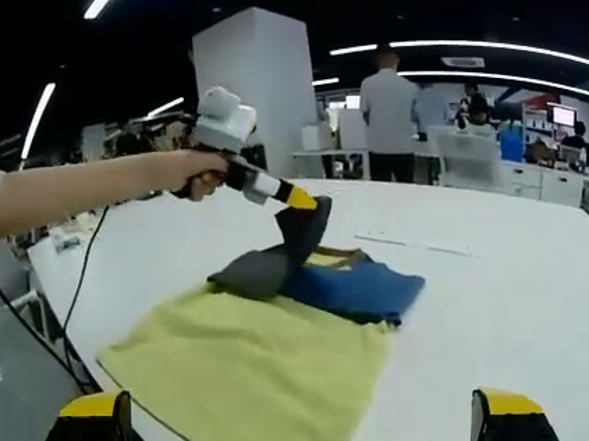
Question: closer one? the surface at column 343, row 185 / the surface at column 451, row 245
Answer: The surface at column 451, row 245

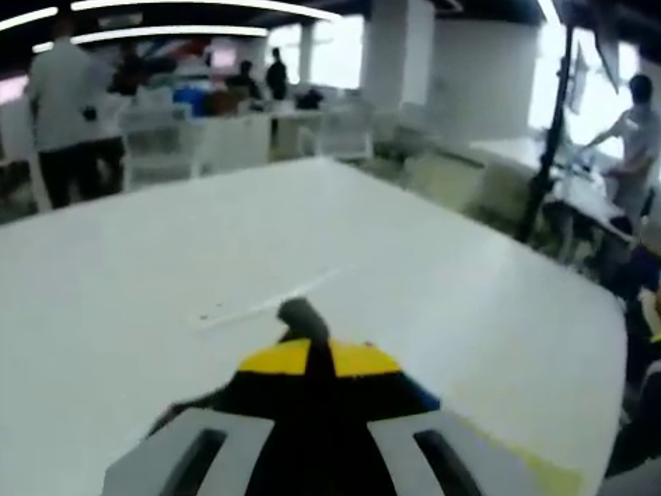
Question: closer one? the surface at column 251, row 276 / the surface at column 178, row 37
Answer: The surface at column 251, row 276

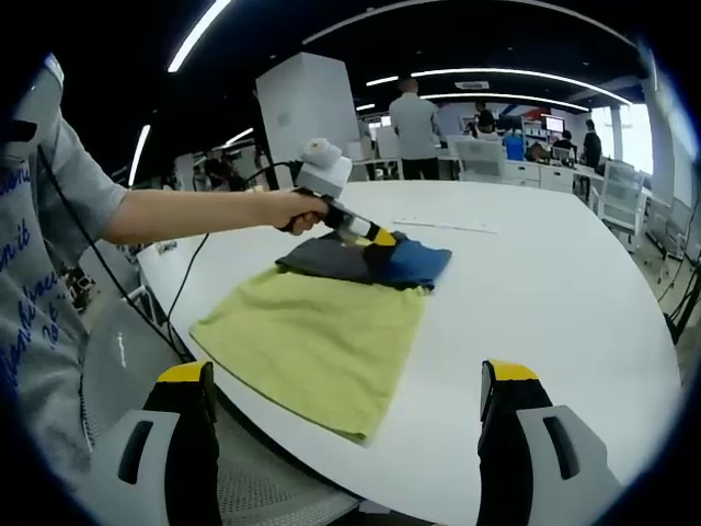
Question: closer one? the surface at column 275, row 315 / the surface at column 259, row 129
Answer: The surface at column 275, row 315

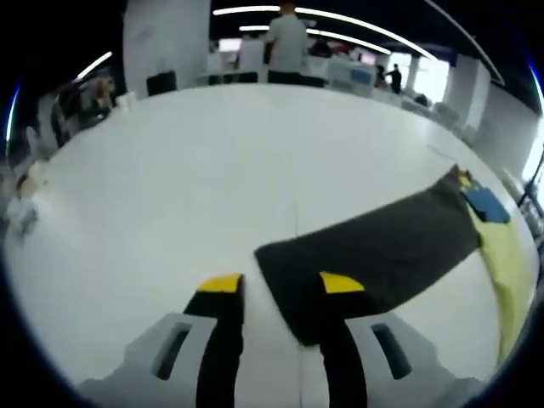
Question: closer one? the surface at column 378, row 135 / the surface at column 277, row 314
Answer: The surface at column 277, row 314

